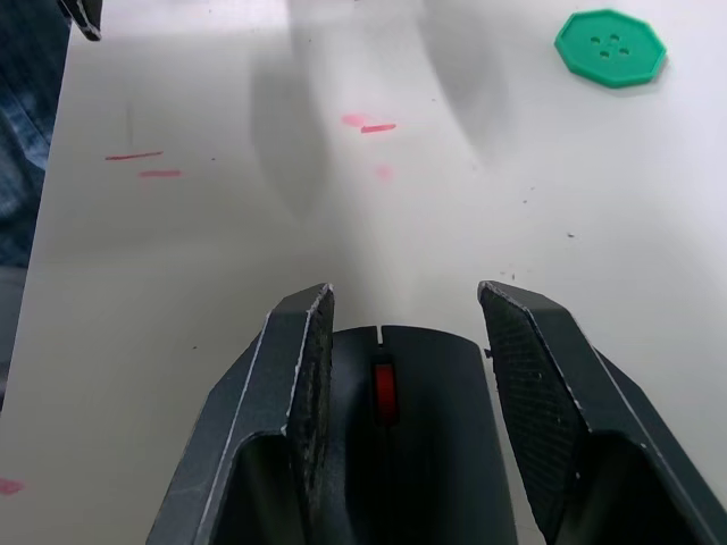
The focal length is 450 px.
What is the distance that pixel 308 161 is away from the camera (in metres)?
0.17

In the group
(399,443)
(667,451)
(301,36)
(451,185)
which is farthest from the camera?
(301,36)

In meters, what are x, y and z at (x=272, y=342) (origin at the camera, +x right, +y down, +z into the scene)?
(-0.014, 0.012, 0.071)

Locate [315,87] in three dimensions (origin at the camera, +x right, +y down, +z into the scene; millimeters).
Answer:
(-21, -76, 190)

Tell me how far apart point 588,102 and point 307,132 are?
118 mm

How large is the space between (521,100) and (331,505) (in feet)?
0.55

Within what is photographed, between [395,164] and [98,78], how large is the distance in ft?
0.46

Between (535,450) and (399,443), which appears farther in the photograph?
(399,443)

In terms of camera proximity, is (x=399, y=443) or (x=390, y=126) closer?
(x=399, y=443)

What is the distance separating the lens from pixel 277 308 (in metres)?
0.08

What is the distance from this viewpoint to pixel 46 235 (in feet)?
0.54

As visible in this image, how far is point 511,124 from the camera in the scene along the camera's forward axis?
18.1 centimetres

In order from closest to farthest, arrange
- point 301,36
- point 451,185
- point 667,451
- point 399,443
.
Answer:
point 667,451, point 399,443, point 451,185, point 301,36

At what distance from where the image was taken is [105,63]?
0.20 m

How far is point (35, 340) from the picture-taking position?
0.482ft

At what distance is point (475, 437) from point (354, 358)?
34 millimetres

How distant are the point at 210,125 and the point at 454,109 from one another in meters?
0.10

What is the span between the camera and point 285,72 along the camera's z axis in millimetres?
194

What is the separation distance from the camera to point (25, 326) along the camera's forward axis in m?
0.15

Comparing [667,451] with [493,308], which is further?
[493,308]

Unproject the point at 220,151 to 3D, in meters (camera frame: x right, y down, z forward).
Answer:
(-0.056, -0.046, 0.177)

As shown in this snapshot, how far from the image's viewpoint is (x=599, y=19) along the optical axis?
0.663 feet

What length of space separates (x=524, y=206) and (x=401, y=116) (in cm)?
6.1
